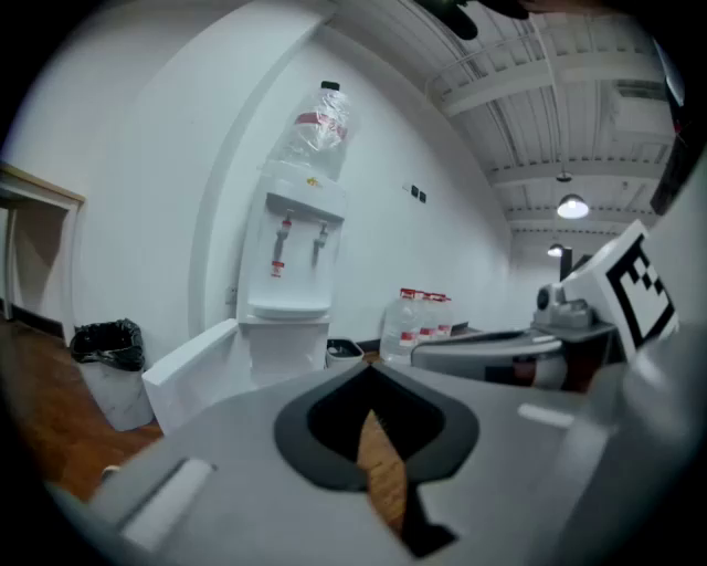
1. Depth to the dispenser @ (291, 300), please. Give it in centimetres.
Roughly 45.8 centimetres.
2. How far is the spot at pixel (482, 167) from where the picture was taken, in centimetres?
Roughly 229.2 centimetres.
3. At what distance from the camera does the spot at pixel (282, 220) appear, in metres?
Roughly 0.416 metres.
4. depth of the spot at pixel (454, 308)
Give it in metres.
Roughly 1.828 metres.
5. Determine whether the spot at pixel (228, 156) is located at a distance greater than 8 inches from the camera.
Yes.
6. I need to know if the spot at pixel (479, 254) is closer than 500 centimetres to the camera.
Yes.
